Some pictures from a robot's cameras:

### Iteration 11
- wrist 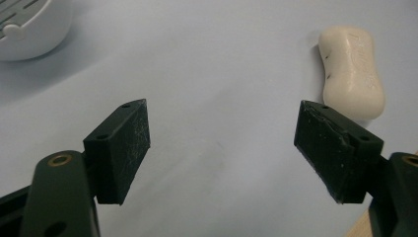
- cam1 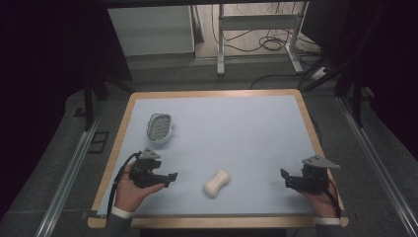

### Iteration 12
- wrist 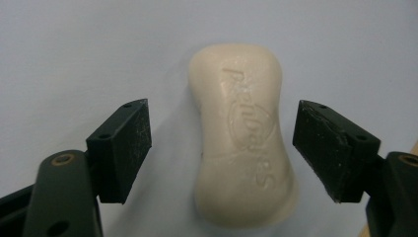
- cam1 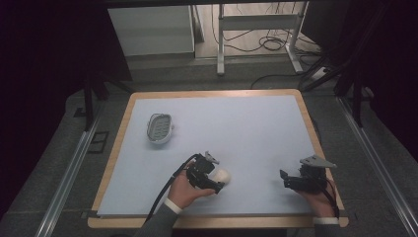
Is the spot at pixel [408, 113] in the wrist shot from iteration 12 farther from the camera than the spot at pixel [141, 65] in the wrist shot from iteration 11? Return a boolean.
False
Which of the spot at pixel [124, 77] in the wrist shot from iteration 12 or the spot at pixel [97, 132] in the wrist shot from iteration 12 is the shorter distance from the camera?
The spot at pixel [97, 132] in the wrist shot from iteration 12
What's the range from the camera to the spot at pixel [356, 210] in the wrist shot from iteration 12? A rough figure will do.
~13 centimetres
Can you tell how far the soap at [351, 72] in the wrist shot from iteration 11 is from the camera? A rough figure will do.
~18 centimetres
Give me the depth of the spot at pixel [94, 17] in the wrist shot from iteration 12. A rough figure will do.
~13 centimetres
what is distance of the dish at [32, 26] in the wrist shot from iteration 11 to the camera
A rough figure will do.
~14 centimetres
